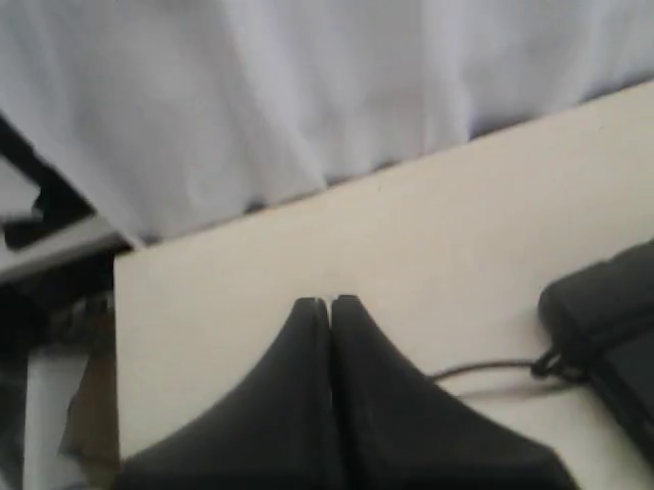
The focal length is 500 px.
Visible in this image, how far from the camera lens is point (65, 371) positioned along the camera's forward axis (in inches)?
37.95

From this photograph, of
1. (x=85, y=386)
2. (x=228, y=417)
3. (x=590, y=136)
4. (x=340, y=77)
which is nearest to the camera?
(x=228, y=417)

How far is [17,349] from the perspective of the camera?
99.9 cm

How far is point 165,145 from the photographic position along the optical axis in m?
0.501

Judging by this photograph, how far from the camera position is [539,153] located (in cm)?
60.7

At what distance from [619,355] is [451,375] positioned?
0.457 feet

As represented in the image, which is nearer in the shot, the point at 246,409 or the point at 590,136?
the point at 246,409

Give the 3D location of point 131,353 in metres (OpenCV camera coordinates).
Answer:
(-0.211, 0.144, 0.551)

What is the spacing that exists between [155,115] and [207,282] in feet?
0.685

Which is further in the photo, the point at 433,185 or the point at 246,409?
the point at 433,185

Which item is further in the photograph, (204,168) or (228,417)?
(204,168)

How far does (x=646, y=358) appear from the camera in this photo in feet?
1.267

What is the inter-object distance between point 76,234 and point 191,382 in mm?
303

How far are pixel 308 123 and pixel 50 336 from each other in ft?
2.592

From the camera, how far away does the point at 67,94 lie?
0.428m

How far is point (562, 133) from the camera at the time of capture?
2.032 ft

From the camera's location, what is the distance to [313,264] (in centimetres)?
57.3

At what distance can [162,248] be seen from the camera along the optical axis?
63.5 centimetres

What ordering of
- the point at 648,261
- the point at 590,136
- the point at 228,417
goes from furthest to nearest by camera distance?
the point at 590,136 → the point at 648,261 → the point at 228,417

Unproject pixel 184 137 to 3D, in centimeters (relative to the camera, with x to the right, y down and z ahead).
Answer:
(-13.9, -8.4, 49.8)

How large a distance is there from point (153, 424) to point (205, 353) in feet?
0.265

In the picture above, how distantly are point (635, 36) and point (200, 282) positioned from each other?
577 millimetres

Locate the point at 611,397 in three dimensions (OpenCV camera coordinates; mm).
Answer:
(224, 137, 397)
